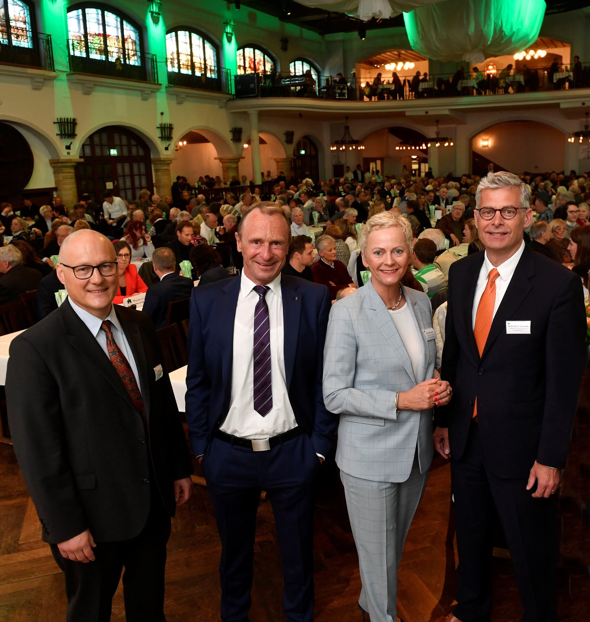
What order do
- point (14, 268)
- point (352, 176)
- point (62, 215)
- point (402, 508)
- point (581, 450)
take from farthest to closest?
point (352, 176) → point (62, 215) → point (14, 268) → point (581, 450) → point (402, 508)

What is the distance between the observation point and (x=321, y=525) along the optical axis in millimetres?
3090

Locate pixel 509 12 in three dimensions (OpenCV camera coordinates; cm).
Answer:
(237, -330, 650)

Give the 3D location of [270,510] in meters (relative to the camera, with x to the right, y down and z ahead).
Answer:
(-0.14, 1.11, 3.26)

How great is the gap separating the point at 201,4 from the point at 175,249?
14.1 metres

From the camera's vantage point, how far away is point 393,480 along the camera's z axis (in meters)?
2.00

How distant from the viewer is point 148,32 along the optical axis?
16.2 meters

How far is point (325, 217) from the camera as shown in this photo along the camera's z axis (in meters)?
11.0

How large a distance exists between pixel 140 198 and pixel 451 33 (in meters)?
7.17

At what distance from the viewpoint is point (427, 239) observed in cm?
457

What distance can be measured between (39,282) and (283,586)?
3.84m

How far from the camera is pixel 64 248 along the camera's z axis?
1811mm

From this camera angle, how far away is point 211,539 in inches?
118

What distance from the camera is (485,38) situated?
21.9ft

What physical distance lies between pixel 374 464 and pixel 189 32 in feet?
61.4

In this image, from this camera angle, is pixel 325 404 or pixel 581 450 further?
pixel 581 450

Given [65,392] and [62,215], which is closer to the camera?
[65,392]

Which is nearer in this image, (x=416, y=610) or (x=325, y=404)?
(x=325, y=404)

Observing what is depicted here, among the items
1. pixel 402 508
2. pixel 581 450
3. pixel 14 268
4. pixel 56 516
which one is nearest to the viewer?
pixel 56 516

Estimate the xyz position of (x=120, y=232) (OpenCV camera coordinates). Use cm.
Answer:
(-312, -141, 1051)

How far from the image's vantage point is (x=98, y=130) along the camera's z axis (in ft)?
51.9

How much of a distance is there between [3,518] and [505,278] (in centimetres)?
294

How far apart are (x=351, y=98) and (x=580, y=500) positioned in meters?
21.3
